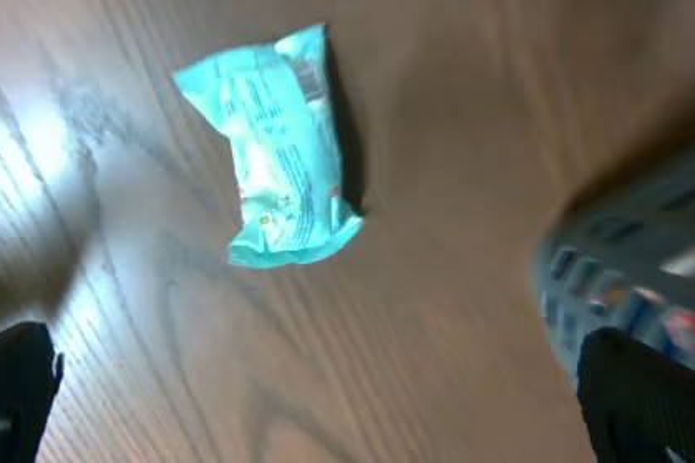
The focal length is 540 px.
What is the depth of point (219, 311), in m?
0.32
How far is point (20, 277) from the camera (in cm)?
31.1
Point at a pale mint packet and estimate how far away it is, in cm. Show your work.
Location: (254, 87)
Opposite edges: (248, 48), (309, 263)
Apparent span = sqrt((309 - 248)^2 + (263 - 48)^2) = 223 px
Actual span: about 11.7 cm
Distance from the camera = focal length * actual span / apparent span = 540 * 11.7 / 223 = 28.3 cm
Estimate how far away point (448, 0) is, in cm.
30.0
